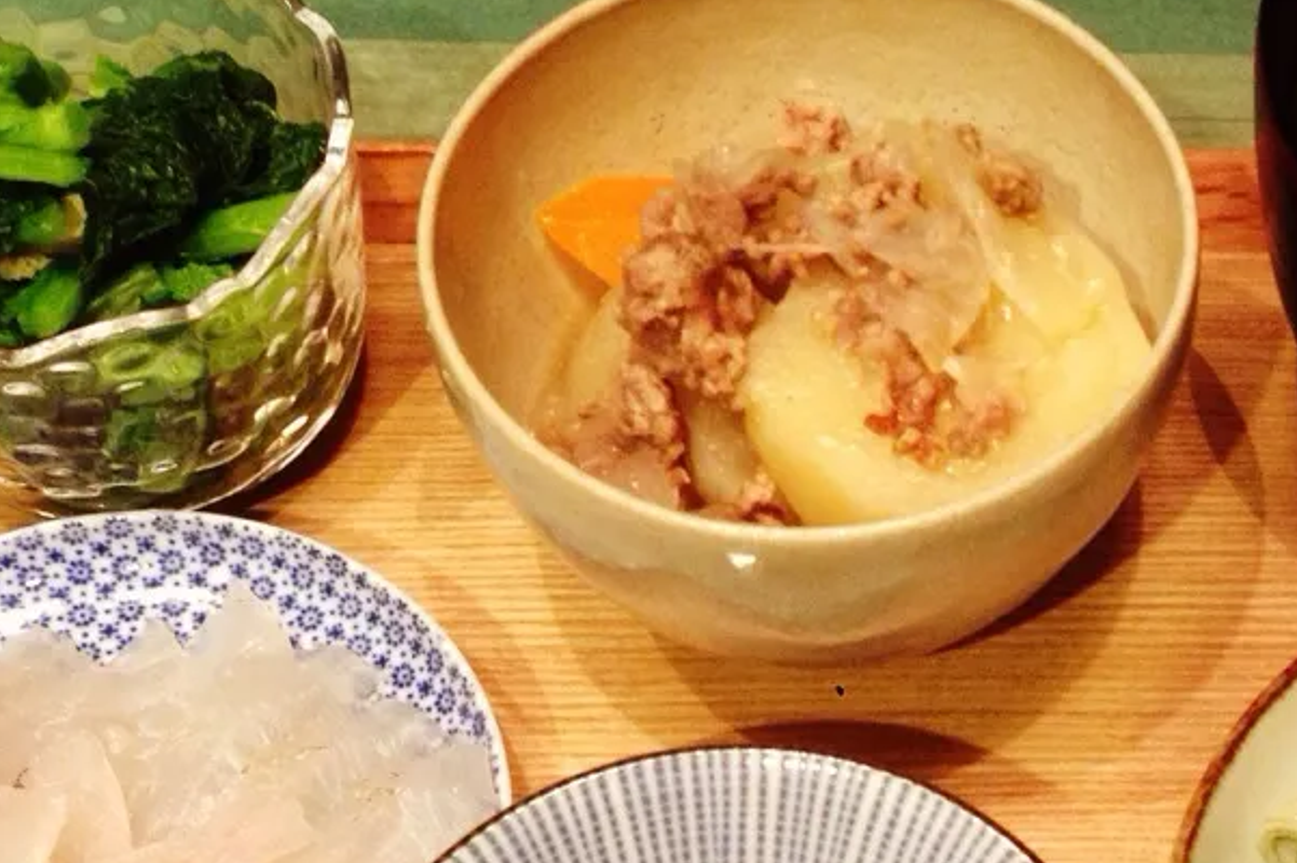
[INFO] depth reading for point (251, 335): 43 centimeters
[INFO] the green vegetable dish at (76, 197) depth estimate: 44 centimeters
[INFO] farther from lens, point (894, 574) or the beige ceramic bowl at (734, 93): the beige ceramic bowl at (734, 93)
[INFO] viewer distance to point (1017, 382): 41 centimeters
[INFO] point (806, 376) z-depth: 41 centimeters
